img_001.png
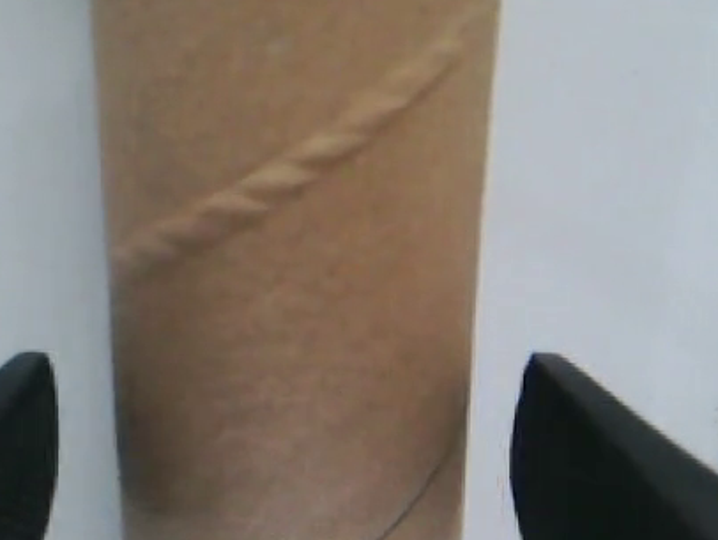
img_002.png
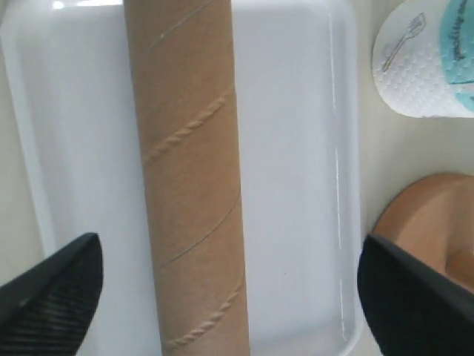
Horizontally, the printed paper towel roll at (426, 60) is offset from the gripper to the right.
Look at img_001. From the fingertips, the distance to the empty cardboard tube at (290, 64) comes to 56 millimeters.
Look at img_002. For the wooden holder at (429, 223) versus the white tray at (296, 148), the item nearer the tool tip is the white tray.
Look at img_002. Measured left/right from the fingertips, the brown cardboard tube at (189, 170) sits 20 millimeters left.
